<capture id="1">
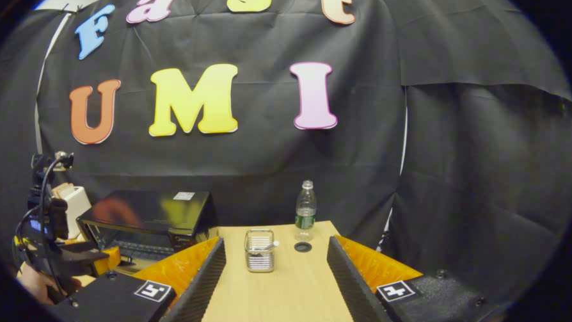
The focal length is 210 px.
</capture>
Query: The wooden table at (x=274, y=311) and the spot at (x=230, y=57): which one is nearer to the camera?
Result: The wooden table at (x=274, y=311).
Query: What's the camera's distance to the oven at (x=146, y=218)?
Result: 382 millimetres.
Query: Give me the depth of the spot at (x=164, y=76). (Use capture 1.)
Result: 640 millimetres.
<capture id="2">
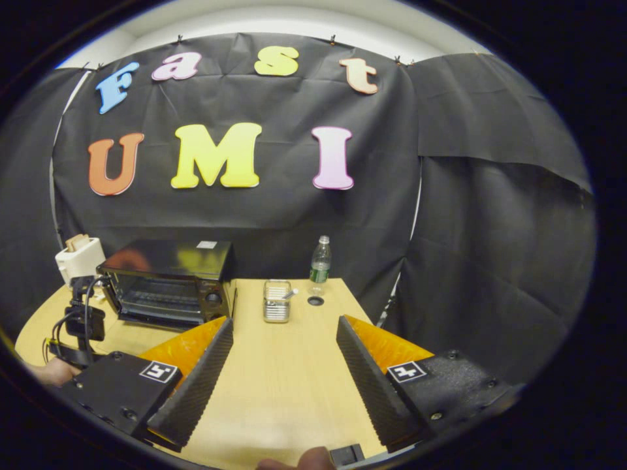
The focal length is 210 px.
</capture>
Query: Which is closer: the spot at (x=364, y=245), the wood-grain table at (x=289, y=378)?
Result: The wood-grain table at (x=289, y=378).
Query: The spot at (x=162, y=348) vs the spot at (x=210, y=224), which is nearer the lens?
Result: The spot at (x=162, y=348).
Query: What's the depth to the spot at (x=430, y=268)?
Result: 788 millimetres.
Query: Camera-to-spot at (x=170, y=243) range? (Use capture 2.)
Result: 536 millimetres.
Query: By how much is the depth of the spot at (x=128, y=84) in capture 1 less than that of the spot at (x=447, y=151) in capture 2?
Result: 92 millimetres.
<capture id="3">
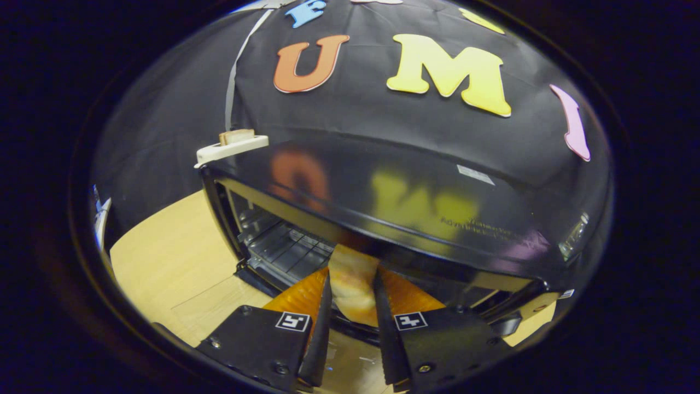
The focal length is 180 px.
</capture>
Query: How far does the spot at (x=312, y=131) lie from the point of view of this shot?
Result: 513 millimetres.
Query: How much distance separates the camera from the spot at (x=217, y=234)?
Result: 313 millimetres.
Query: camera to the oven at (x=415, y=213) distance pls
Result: 101 millimetres.
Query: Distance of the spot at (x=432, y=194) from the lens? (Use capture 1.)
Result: 629 millimetres.
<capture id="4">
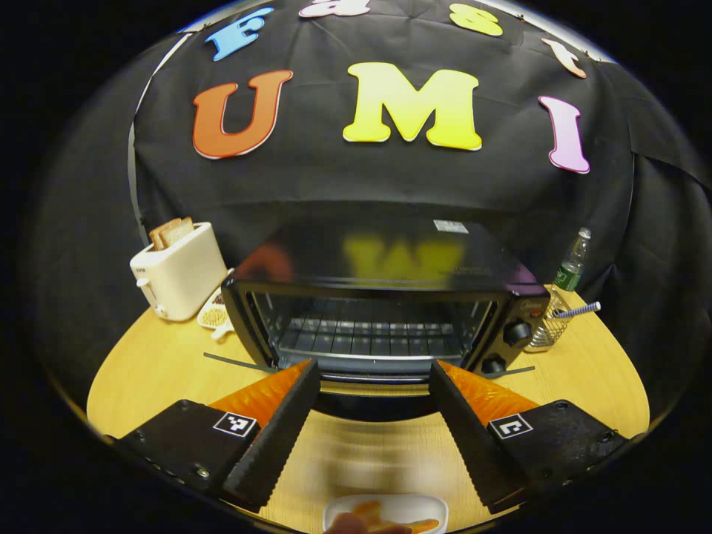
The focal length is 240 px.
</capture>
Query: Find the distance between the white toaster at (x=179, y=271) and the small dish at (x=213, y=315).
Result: 116 millimetres.
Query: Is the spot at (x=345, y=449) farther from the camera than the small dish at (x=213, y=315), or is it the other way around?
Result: The small dish at (x=213, y=315).
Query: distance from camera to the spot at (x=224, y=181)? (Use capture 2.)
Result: 726 millimetres.
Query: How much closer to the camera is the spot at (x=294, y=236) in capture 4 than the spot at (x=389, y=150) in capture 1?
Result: 506 millimetres.
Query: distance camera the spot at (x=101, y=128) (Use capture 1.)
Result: 576 millimetres.
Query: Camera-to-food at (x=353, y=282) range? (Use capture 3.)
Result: 124 millimetres.
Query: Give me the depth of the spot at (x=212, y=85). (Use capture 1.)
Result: 690 millimetres.
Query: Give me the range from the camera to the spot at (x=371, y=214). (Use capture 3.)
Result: 97 millimetres.
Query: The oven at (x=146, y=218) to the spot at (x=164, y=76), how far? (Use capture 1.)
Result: 616 millimetres.
